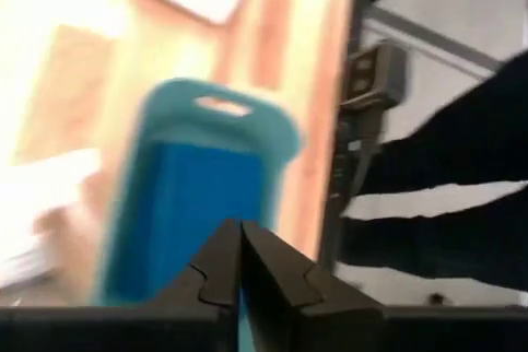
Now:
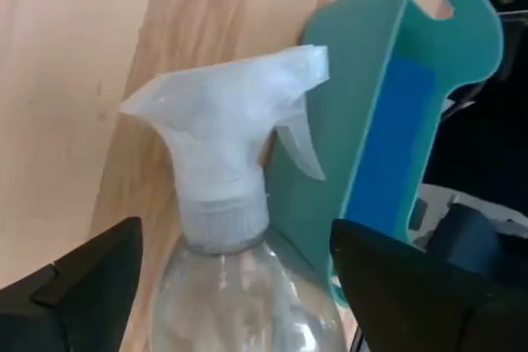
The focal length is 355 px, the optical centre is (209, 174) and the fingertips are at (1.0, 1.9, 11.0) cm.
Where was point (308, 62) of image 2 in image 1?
[74, 162]
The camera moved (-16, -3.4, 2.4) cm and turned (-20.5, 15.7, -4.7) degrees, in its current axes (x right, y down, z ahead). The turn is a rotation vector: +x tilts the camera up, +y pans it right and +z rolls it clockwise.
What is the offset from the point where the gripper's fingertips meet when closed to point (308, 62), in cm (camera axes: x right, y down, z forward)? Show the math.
In image 1: (74, 162)
Lens distortion: small
Corrected for the turn = (74, 162) rotated by (20.5, -15.7, 4.7) degrees = (-68, -7)
Shift in x = -68 - 308 = -376 px
Pixels from centre = -68 - 209 = -277 px
Depth = (focal length × move right - pixels from centre × move ahead) / shift = (355 × (-16) - (-277) × 2.4) / (-376) = (-5680 - (-664.8)) / (-376) = -5015.2 / (-376) = 13.3 cm
Right of the camera = (x - centre x) × depth / focal length = (308 - 209) × 13.3 / 355 = 3.7 cm
Down from the camera = (y - centre y) × depth / focal length = (62 - 174) × 13.3 / 355 = -4.2 cm
Offset = (right, down, depth) - fingertips = (3.7, -4.2, 13.3) - (1.0, 1.9, 11.0) = (2.7, -6.1, 2.3) cm
Between the fingers? no
